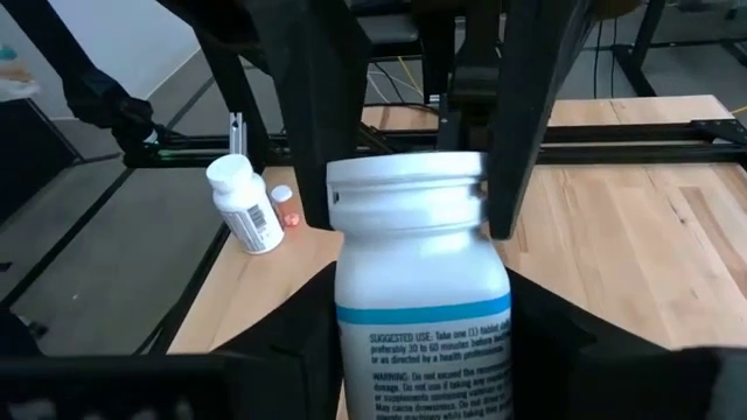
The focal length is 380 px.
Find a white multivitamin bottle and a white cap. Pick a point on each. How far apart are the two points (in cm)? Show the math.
White multivitamin bottle: pixel (421, 286), depth ≈ 7.4 cm
White cap: pixel (229, 170), depth ≈ 45.5 cm
Difference across the image ≈ 20.1 cm
Depth difference = 45.5 − 7.4 = 38.1 cm
Straight-line distance = √(difference across the image² + depth difference²) = √(20.1² + 38.1²) = 43.1 cm
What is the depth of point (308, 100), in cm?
9.0
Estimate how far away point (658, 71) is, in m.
2.391
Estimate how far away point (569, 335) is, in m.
0.063
